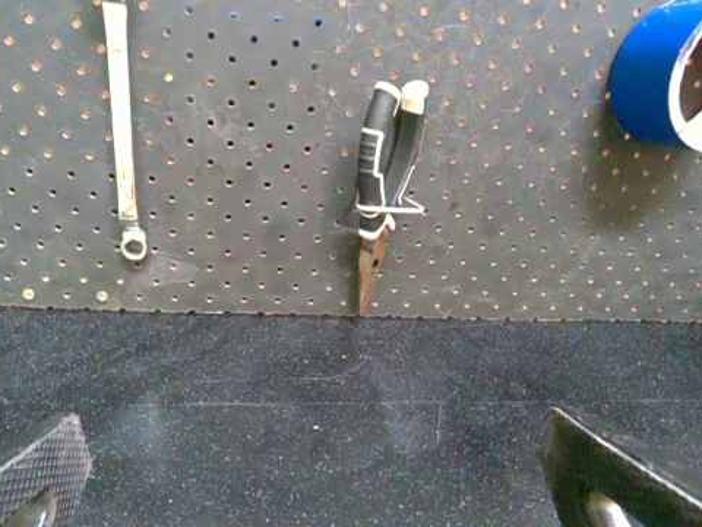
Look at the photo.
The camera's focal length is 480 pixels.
How far is the spot at <177, 242> from where the picture was taken? (Unit: centimeters) No need to be exact.
Answer: 33 centimetres
distance the spot at <549, 321> and the spot at <300, 501>
(Unit: centimeters) No need to be exact.
Answer: 27 centimetres
Find the distance between the spot at <351, 258> and the spot at <524, 212>. (Unit: centimeters) No need to be exact.
Answer: 13 centimetres
Nearer to camera: the spot at <524, 212>, or the spot at <347, 417>?
Answer: The spot at <347, 417>
Which one is closer up, the spot at <300, 501> or the spot at <660, 432>?
Answer: The spot at <300, 501>
How far apart are the spot at <660, 432> and the spot at <177, 242> in real space, point to point? (Unit: centimeters) No need to be exact.
Answer: 35 centimetres
Report the depth value at the spot at <351, 258>. (Unit: centimeters) No need to be exact.
Answer: 36 centimetres
What is the depth value of the spot at <549, 321>? (Unit: centimeters) No need to be exact.
Answer: 42 centimetres
